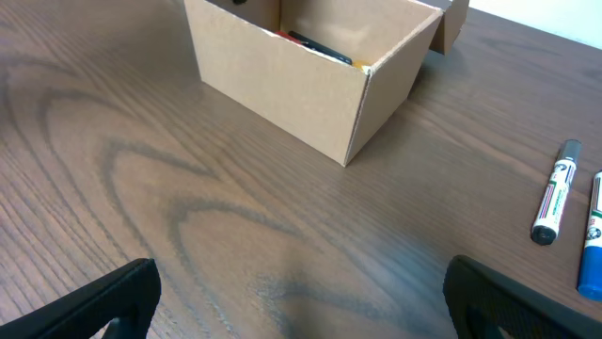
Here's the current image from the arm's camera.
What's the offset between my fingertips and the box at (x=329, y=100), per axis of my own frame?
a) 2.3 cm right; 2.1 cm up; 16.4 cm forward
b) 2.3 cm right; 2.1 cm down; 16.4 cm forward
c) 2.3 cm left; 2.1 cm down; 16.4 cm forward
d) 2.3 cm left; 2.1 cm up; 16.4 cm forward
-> a
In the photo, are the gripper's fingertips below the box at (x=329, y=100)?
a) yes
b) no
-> a
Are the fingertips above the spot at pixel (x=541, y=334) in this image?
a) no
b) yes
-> b
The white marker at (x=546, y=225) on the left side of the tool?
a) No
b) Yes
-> a
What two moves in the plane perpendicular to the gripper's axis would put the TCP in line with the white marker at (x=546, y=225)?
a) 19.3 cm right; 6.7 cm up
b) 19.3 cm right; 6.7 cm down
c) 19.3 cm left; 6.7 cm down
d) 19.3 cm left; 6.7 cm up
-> b
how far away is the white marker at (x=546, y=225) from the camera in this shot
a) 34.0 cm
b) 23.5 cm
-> b
